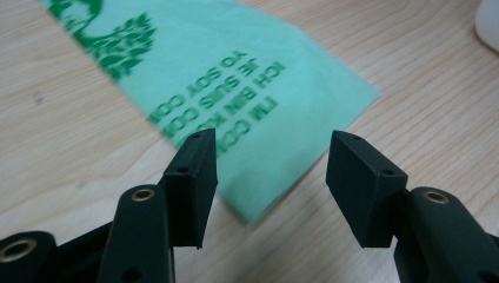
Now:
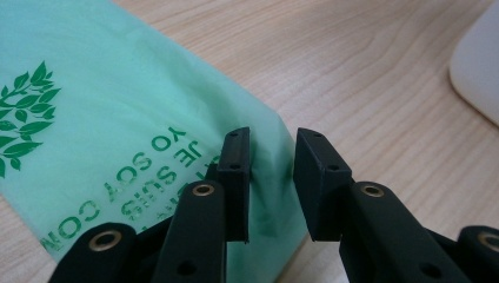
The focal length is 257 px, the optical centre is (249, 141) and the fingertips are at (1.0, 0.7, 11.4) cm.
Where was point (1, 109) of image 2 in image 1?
[115, 39]
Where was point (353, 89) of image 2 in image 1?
[391, 36]
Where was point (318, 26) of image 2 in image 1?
out of view
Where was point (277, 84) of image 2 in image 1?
[330, 31]
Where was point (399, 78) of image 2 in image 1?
[431, 30]
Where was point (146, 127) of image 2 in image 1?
[218, 52]
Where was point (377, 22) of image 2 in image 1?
out of view
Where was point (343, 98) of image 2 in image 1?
[382, 42]
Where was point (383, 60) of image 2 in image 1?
[417, 17]
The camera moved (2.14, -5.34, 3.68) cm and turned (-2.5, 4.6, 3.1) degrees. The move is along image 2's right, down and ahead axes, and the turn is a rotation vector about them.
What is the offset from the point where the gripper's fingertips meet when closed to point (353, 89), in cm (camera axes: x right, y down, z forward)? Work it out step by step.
Match in image 1: (391, 36)
Lens distortion: small
With the camera's turn undone = (391, 36) rotated by (2.5, -4.6, -3.1) degrees = (362, 20)
Disparity in y = 20 - 89 = -69 px
Pixels from centre = 20 - 141 = -121 px
Depth = (focal length * move down - pixels from centre * move ahead) / disparity = (257 * (-5.34) - (-121) * 3.68) / (-69) = (-1372.38 - (-445.28)) / (-69) = -927.1 / (-69) = 13.4 cm
Right of the camera = (x - centre x) * depth / focal length = (353 - 249) * 13.4 / 257 = 5.4 cm
Down from the camera = (y - centre y) * depth / focal length = (89 - 141) * 13.4 / 257 = -2.7 cm
From the fingertips = (right, down, depth) - fingertips = (5.4, -2.7, 13.4) - (1.0, 0.7, 11.4) = (4.4, -3.4, 2.0) cm
Between the fingers? no
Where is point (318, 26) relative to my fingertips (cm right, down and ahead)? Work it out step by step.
Match in image 1: out of view, so can't triangulate
Depth ≈ 15.3 cm
Right of the camera = (x - centre x) * depth / focal length = (318 - 249) * 15.3 / 257 = 4.1 cm
Down from the camera = (y - centre y) * depth / focal length = (26 - 141) * 15.3 / 257 = -6.8 cm
From the fingertips = (right, down, depth) - fingertips = (4.1, -6.8, 15.3) - (1.0, 0.7, 11.4) = (3.1, -7.5, 3.9) cm
Between the fingers? no
